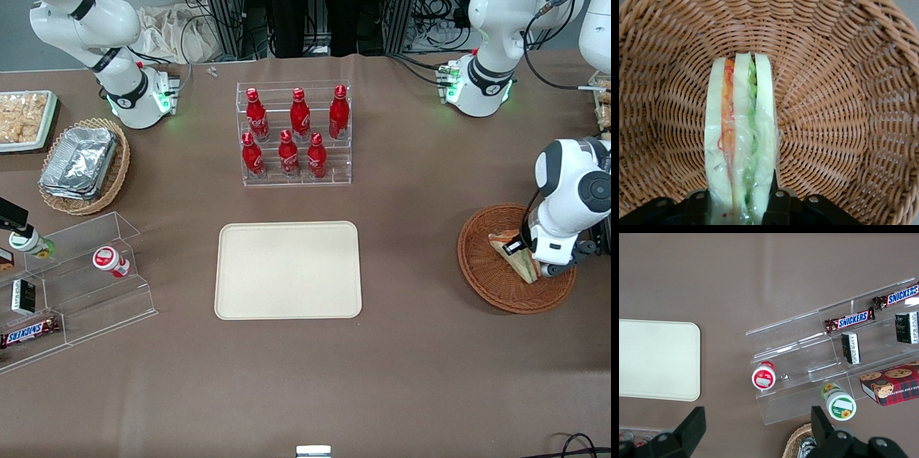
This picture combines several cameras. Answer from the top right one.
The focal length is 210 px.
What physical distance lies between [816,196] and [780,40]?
0.142 metres

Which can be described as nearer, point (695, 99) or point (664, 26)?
point (664, 26)

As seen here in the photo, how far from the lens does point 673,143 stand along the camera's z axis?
0.214m

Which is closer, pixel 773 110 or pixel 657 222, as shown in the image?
pixel 657 222

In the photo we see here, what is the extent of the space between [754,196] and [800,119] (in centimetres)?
10.5

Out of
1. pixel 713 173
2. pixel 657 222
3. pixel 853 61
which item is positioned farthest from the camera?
pixel 853 61

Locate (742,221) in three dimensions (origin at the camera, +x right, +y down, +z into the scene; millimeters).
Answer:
(-15, 62, 116)

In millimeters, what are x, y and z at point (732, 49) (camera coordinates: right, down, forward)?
(-35, -60, 194)

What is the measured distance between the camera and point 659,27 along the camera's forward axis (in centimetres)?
16.7

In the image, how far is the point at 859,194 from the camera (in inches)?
8.07

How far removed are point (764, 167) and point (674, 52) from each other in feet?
0.475

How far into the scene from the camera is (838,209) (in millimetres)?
98

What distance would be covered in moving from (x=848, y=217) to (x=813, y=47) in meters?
0.148

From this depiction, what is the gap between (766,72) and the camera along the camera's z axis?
14.4 centimetres

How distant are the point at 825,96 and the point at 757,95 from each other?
0.089 m

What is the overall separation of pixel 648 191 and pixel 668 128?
0.064 m

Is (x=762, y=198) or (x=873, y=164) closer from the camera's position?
(x=762, y=198)

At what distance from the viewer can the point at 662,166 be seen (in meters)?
0.220

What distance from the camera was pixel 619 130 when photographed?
0.187 metres

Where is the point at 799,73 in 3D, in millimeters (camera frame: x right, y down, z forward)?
(29, -38, 196)

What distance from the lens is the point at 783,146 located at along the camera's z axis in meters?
0.213

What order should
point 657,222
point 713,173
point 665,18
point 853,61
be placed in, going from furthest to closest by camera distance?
1. point 853,61
2. point 665,18
3. point 713,173
4. point 657,222

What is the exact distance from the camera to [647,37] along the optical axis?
0.553 ft
